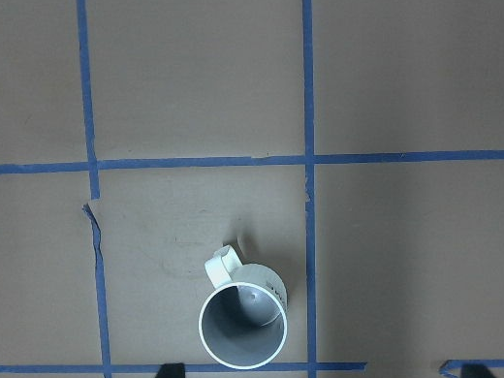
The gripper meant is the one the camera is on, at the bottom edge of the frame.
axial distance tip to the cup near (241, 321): 33.6 centimetres
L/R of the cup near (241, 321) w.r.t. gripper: Left
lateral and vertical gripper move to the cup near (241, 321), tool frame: Left by 6.1 centimetres, down by 10.0 centimetres
